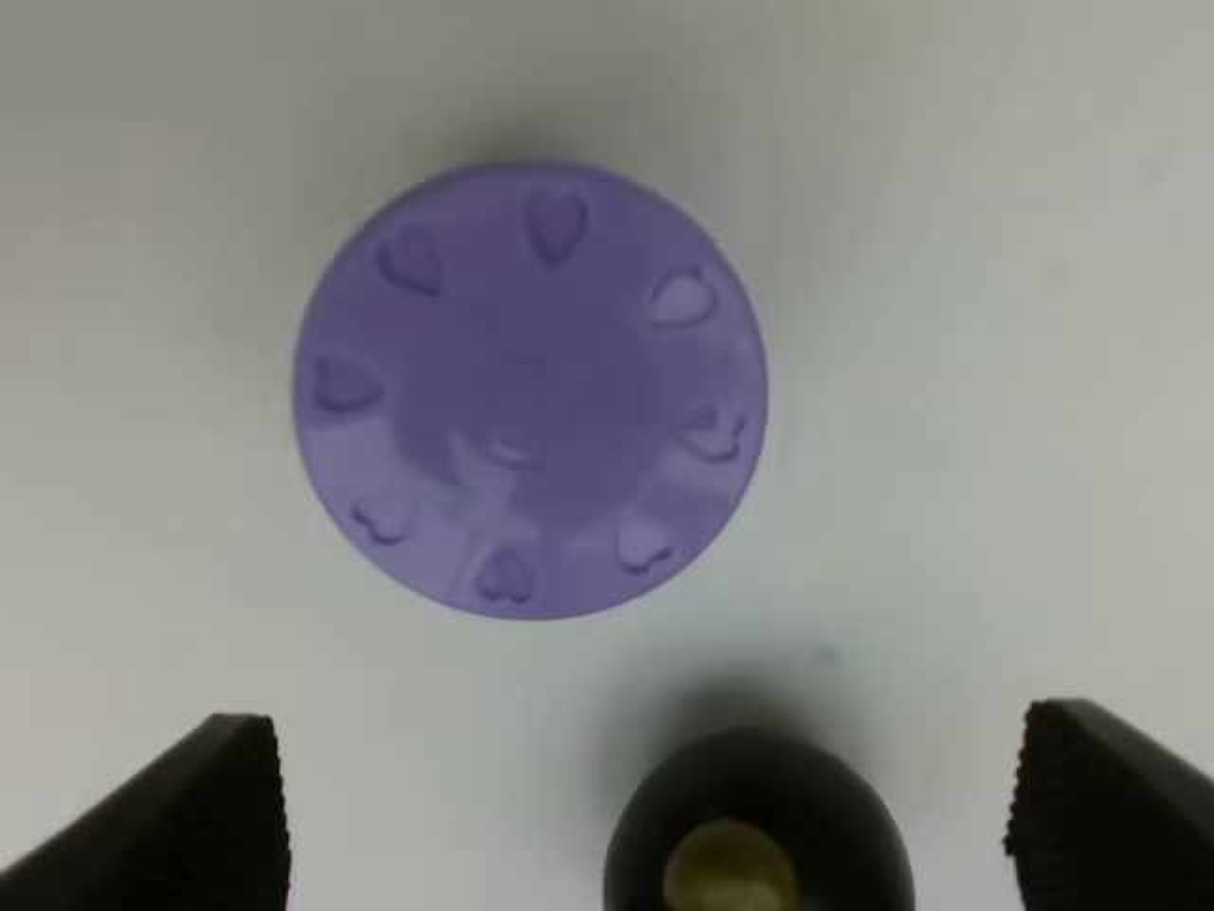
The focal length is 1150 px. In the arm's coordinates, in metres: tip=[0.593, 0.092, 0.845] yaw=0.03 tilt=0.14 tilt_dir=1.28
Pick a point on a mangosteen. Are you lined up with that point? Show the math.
Mangosteen: at (759, 843)
Spot straight below the gripper: (619, 551)
Gap right in the image ≈ 0.024 m
Gap up in the image ≈ -0.057 m
Image right, in the arm's axes = (cos(yaw), sin(yaw)) = (cos(0.03), sin(0.03)) = (1.000, 0.030)
Image up, in the arm's axes = (-sin(yaw), cos(yaw)) = (-0.030, 1.000)
Move = gap right × image right + gap up × image up = 0.024 × (1.000, 0.030) + (-0.057) × (-0.030, 1.000) = (0.026, -0.056) m
Goal = tip + move = (0.593, 0.092) + (0.026, -0.056) = (0.619, 0.036) m
Length of the move = √(0.026² + (-0.056)²) = 0.062 m
Lined up (within 0.02 m)? 0.062 ≥ 0.02, so no
